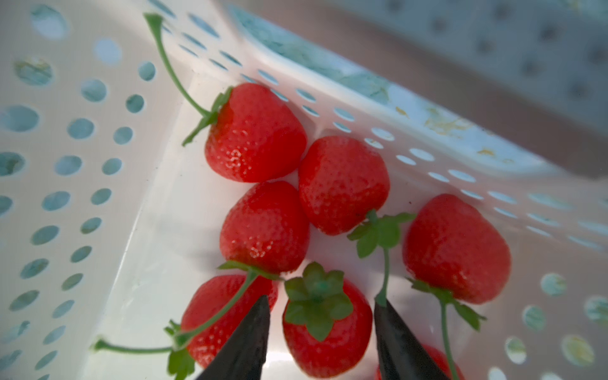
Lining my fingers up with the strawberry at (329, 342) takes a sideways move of 0.5 cm to the right.
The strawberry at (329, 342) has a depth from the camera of 8.1 cm.
